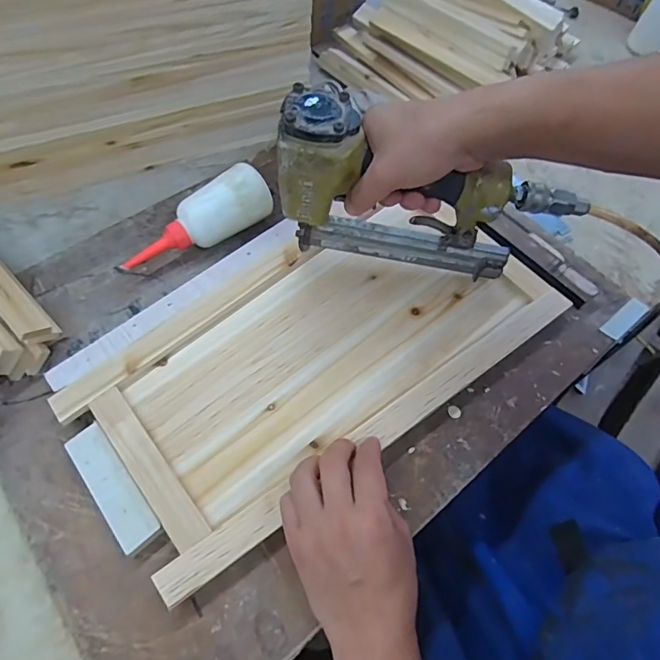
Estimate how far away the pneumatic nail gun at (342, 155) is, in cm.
41.6
